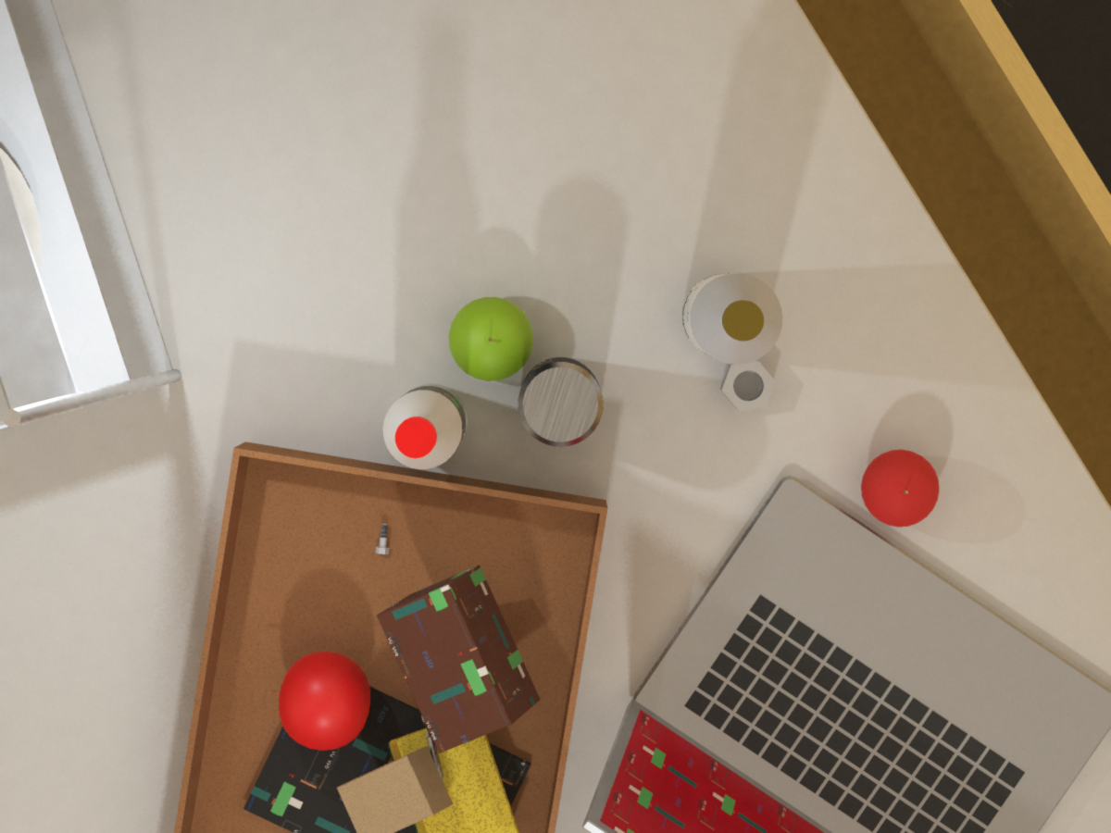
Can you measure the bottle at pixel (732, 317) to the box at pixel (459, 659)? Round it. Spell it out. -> one foot
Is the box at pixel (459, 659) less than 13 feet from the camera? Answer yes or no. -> yes
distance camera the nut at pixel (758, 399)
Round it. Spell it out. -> seven feet
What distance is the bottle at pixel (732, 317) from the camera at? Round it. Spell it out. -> six feet
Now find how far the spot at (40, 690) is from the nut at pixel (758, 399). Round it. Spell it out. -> two feet
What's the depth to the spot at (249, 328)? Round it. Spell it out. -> seven feet
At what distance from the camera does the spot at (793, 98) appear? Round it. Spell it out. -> seven feet
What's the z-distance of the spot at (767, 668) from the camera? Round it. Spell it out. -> seven feet
